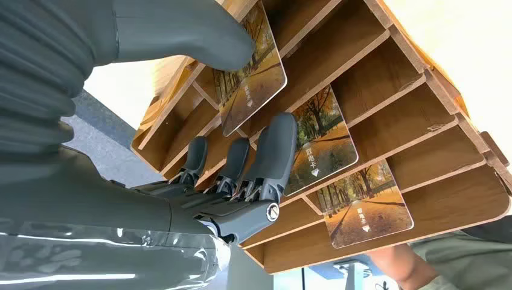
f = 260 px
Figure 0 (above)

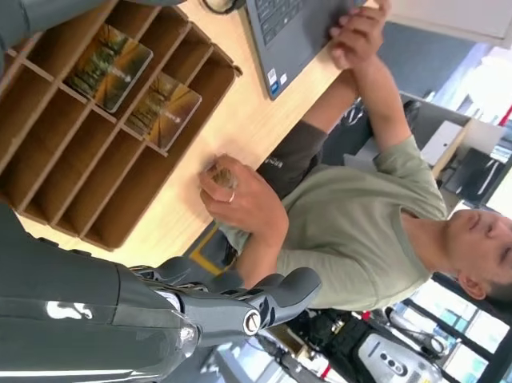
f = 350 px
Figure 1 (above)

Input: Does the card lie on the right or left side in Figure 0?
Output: right
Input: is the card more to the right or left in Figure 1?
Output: left
